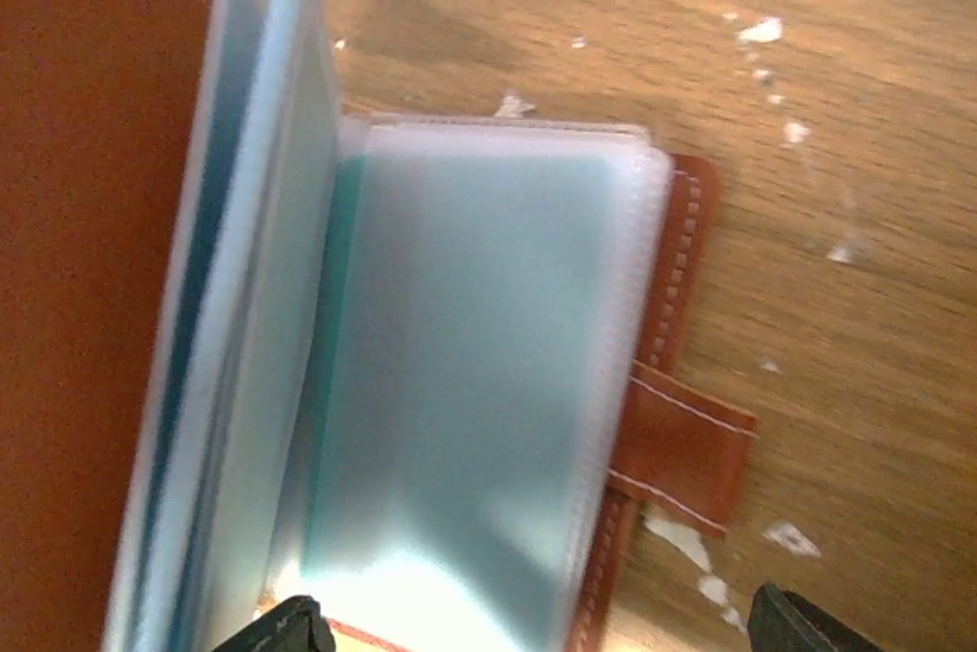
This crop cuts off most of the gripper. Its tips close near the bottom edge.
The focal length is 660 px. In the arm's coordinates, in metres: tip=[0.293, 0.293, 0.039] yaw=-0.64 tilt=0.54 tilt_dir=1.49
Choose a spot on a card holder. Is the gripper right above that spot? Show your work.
Card holder: pixel (414, 418)
Going straight down, the gripper lands at: (587, 582)
Gap right in the image: about -0.033 m
Gap up in the image: about 0.031 m
Image right, in the arm's axes = (cos(yaw), sin(yaw)) = (cos(-0.64), sin(-0.64)) = (0.802, -0.597)
Image up, in the arm's axes = (-sin(yaw), cos(yaw)) = (0.597, 0.802)
Move = gap right * image right + gap up * image up = -0.033 * (0.802, -0.597) + 0.031 * (0.597, 0.802) = (-0.008, 0.045) m
New position = tip + move = (0.293, 0.293) + (-0.008, 0.045) = (0.285, 0.338) m
Length of the move = sqrt((-0.008)^2 + 0.045^2) = 0.046 m
Lined up (within 0.02 m)? 0.046 >= 0.02, so no
